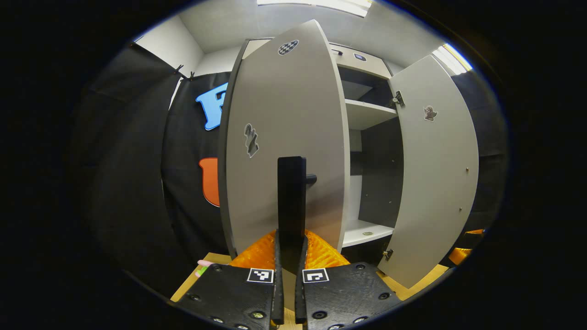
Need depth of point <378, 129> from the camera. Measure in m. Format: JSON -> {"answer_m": 0.474}
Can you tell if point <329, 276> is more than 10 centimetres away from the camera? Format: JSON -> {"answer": false}
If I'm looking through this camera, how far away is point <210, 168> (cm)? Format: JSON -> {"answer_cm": 66.7}
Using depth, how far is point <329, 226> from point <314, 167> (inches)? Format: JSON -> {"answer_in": 2.8}
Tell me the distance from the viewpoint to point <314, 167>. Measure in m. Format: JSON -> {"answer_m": 0.146}
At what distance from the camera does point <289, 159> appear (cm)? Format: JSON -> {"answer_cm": 11.6}
